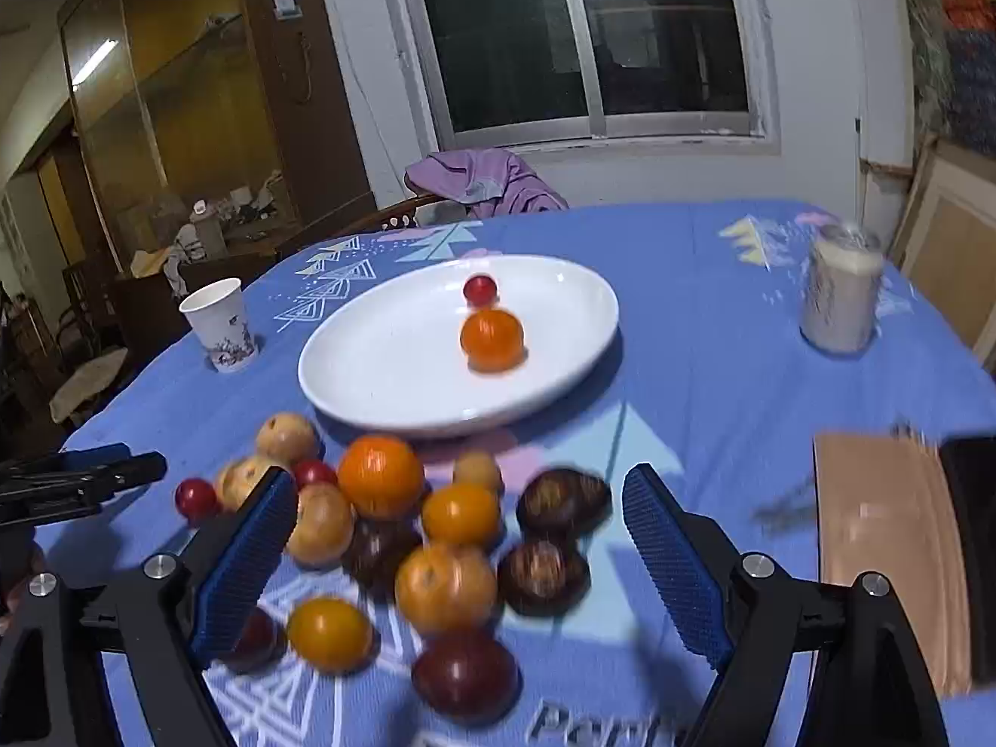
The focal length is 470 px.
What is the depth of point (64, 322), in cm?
173.9
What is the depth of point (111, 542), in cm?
25.2
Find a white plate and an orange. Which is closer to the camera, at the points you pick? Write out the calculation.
White plate: at (385, 364), depth ~ 38.7 cm
Orange: at (381, 476), depth ~ 23.1 cm
Depths: 23.1 < 38.7
Closer: orange
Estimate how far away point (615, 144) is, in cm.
128.8
